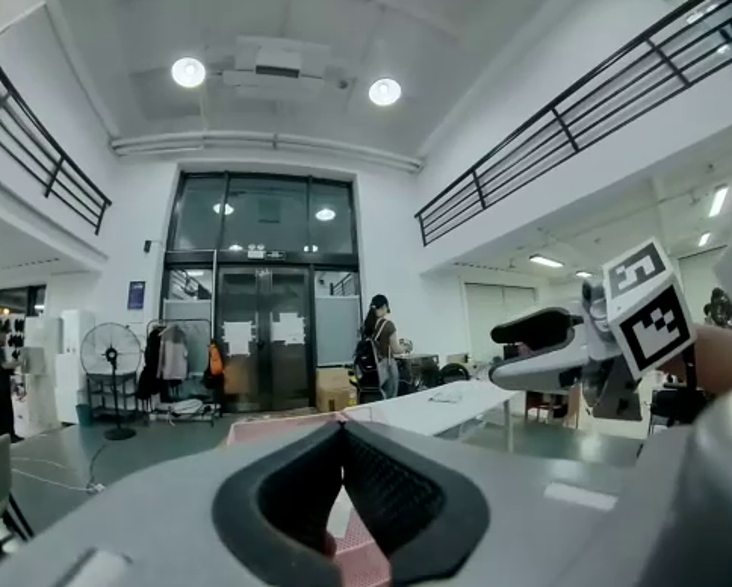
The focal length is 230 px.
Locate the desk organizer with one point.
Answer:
(360, 569)

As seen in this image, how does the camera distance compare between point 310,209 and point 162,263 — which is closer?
point 162,263

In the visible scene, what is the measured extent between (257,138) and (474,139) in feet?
12.17

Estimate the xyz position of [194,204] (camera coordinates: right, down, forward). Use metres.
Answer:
(-3.049, -1.676, 3.319)

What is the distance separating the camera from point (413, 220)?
4.73m

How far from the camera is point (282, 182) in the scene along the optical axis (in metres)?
4.07

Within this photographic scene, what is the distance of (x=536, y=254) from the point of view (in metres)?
3.57

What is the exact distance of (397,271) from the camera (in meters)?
4.30

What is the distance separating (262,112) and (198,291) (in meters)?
3.26

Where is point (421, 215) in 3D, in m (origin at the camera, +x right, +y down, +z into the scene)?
(1.168, -1.633, 4.666)

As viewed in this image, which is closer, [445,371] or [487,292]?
[445,371]

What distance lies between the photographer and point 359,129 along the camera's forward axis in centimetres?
392.2

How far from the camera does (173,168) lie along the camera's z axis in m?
2.95

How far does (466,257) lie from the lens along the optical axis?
3.87 metres

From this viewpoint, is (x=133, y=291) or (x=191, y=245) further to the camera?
(x=191, y=245)

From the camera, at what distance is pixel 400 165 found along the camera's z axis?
465.1cm

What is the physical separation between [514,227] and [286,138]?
3920 millimetres

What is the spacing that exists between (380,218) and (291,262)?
1.94 meters
